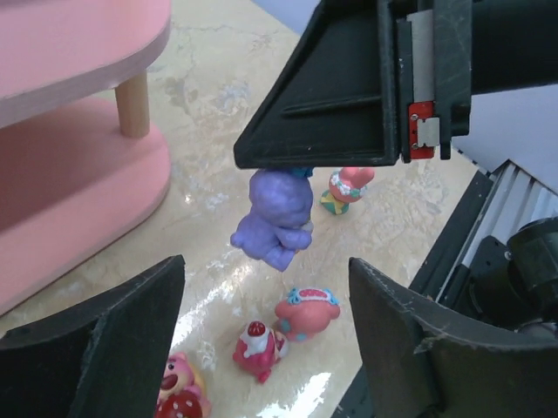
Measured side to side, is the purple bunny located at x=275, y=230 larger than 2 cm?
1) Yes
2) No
1
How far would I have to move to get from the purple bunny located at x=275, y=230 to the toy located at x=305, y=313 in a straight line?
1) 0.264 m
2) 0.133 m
2
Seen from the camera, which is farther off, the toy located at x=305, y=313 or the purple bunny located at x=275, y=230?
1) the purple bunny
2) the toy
2
